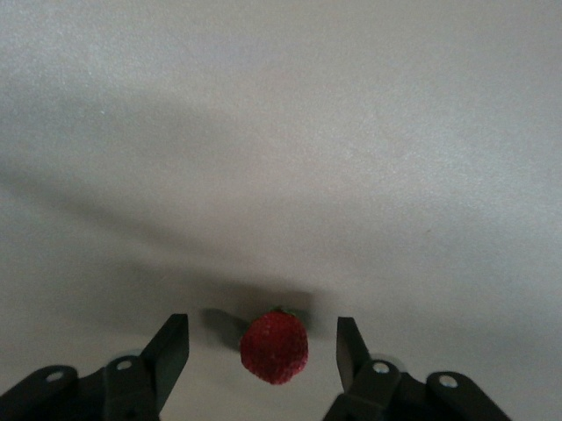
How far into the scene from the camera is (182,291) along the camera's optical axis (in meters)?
0.162

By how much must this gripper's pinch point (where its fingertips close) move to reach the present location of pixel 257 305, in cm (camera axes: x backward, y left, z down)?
(-0.2, 0.2, -1.7)

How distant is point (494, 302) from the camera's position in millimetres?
178

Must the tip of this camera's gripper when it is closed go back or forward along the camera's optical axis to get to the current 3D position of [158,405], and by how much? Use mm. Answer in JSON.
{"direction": "back", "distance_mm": 45}

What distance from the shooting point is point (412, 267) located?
170 millimetres

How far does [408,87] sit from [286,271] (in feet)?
0.333

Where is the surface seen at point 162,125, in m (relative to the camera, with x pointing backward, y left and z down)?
(-0.146, 0.052, -0.038)

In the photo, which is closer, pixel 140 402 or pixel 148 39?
pixel 140 402

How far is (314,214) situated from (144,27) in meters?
0.107

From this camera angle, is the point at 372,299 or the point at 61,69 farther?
the point at 372,299

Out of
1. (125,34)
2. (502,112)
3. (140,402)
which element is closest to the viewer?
(140,402)

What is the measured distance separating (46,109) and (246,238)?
10.0 cm

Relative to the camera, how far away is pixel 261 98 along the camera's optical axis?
0.147 meters

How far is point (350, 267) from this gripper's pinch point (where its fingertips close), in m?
0.056

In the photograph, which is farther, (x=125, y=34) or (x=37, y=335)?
(x=37, y=335)

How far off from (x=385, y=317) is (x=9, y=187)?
0.185 metres

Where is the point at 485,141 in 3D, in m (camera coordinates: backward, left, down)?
(-0.160, -0.096, -0.035)

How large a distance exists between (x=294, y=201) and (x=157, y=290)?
7.7 centimetres

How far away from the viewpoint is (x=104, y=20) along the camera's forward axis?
13.6cm

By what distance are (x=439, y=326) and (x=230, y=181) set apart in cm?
13.2

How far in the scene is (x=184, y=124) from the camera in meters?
0.147

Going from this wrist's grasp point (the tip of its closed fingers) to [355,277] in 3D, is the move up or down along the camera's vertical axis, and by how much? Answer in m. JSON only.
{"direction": "up", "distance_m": 0.031}

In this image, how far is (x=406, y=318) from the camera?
0.176 m

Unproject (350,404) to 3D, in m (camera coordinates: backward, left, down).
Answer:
(-0.087, -0.017, 0.049)

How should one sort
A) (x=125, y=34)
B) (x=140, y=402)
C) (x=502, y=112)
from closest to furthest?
(x=140, y=402), (x=125, y=34), (x=502, y=112)

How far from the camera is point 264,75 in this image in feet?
0.478

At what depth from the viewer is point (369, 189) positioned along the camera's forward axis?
160 mm
